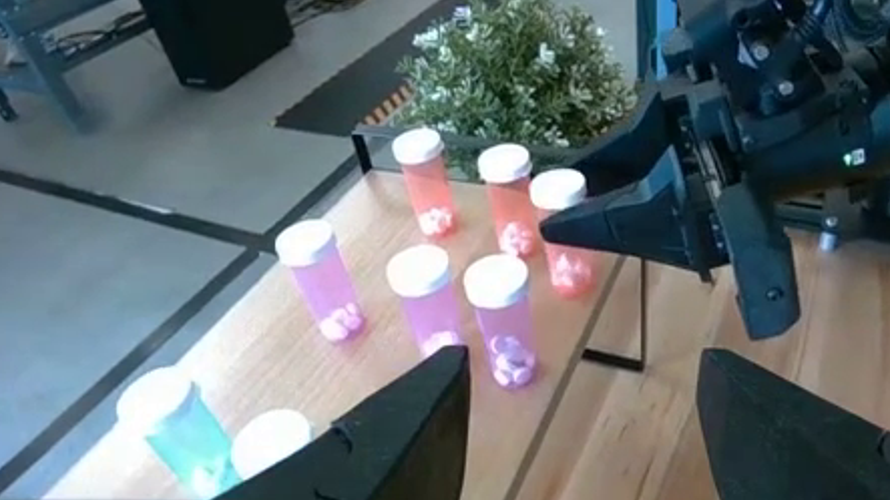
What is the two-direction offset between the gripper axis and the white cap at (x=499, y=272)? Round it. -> It's 0.03 m left and 0.04 m down.
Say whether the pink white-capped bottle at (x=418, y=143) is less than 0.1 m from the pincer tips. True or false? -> false
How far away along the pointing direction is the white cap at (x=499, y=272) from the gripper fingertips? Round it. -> I'd say 0.16 m.
